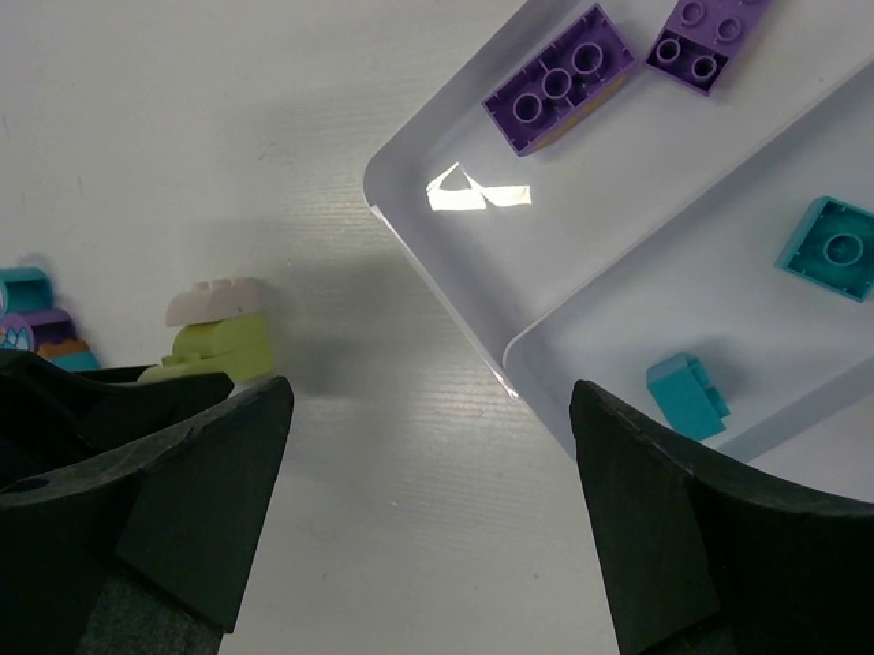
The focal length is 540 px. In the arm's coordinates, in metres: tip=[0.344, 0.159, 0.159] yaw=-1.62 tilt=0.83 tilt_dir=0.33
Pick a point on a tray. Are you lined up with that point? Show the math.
Tray: pixel (536, 249)
Where the gripper would land, going straight down: (531, 335)
Gap right in the image ~ -0.003 m
Gap up in the image ~ 0.042 m
Image right, in the arm's axes = (cos(yaw), sin(yaw)) = (cos(-1.62), sin(-1.62)) = (-0.049, -0.999)
Image up, in the arm's axes = (-sin(yaw), cos(yaw)) = (0.999, -0.049)
Move = gap right * image right + gap up * image up = -0.003 * (-0.049, -0.999) + 0.042 * (0.999, -0.049) = (0.042, 0.001) m
New position = tip + move = (0.344, 0.159) + (0.042, 0.001) = (0.386, 0.160) m
Distance to move = sqrt(0.042**2 + 0.001**2) = 0.042 m
Lined up (within 0.02 m)? 0.042 >= 0.02, so no
